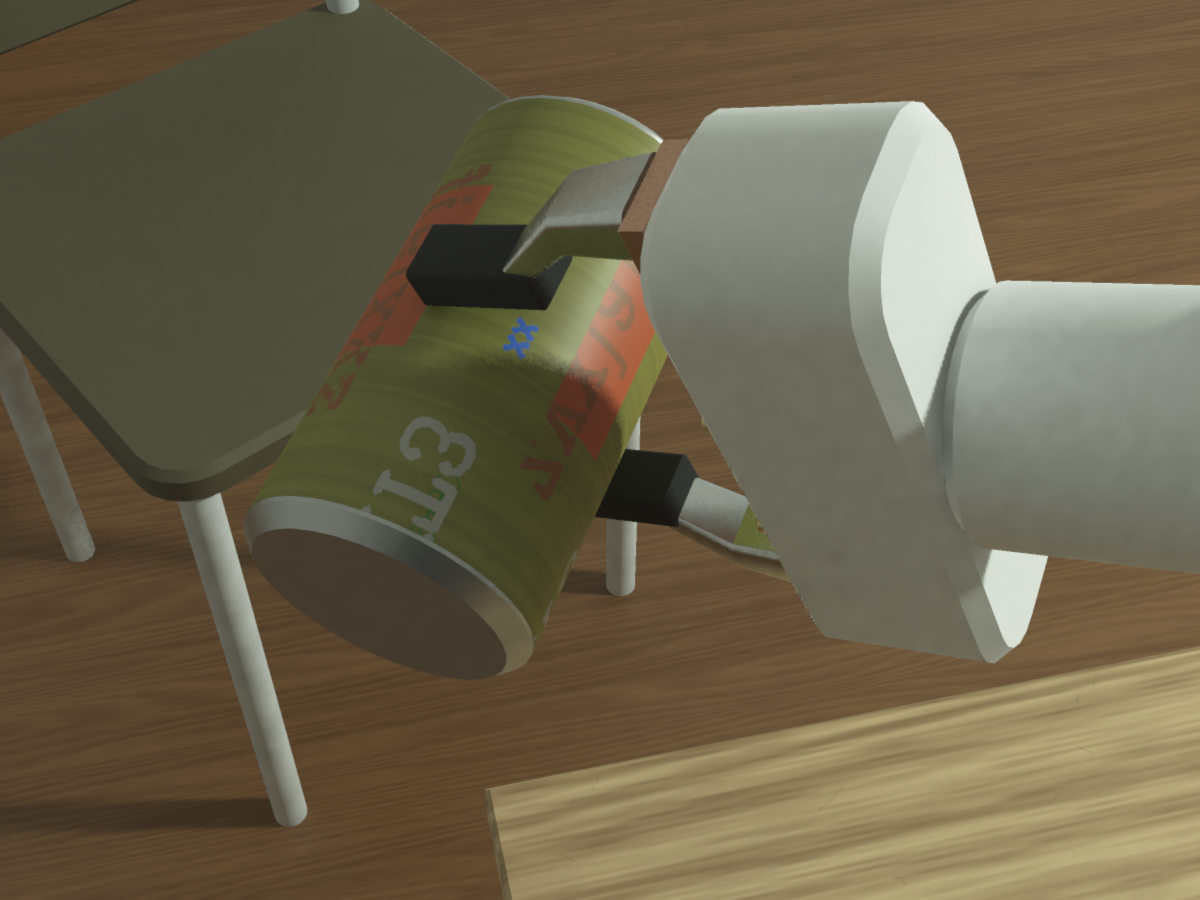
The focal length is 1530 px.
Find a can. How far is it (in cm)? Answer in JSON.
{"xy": [466, 425], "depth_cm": 30.4}
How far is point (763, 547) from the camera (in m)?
0.35
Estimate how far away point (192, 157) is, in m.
1.20
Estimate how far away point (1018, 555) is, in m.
0.32
